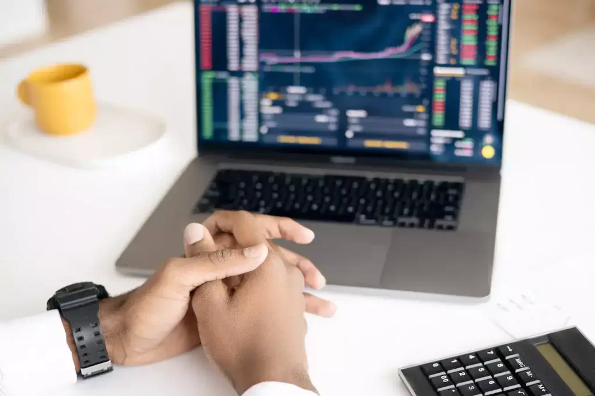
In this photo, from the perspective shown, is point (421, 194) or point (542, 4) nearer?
point (421, 194)

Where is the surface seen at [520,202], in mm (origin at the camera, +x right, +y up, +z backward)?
(343, -8, -1050)

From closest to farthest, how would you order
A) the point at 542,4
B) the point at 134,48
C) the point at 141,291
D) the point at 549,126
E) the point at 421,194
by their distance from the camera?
the point at 141,291 < the point at 421,194 < the point at 549,126 < the point at 134,48 < the point at 542,4

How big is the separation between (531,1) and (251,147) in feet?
11.1

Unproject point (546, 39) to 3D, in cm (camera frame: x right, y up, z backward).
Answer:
(130, 83, -354)

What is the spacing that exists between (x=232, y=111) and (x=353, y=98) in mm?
203

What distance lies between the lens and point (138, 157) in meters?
1.18

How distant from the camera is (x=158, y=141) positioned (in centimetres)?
122

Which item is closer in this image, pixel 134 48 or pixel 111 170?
pixel 111 170

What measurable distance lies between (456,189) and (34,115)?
81 centimetres

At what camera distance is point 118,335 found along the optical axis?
78 centimetres

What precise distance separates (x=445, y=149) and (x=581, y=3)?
3.29 m

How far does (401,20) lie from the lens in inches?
42.2

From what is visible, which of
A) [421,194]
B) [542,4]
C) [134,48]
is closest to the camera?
[421,194]

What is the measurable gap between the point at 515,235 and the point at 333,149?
1.07 ft

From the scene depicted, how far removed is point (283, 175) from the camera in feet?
3.55

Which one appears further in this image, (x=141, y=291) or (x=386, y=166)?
(x=386, y=166)

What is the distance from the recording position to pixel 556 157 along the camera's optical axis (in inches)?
45.9

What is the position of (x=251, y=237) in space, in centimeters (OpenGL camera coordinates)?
(-6, -5, -85)

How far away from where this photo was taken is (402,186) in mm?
1046

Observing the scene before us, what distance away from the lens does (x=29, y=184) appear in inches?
44.7

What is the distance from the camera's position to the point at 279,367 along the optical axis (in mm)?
716

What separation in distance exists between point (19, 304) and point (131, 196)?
0.28 m
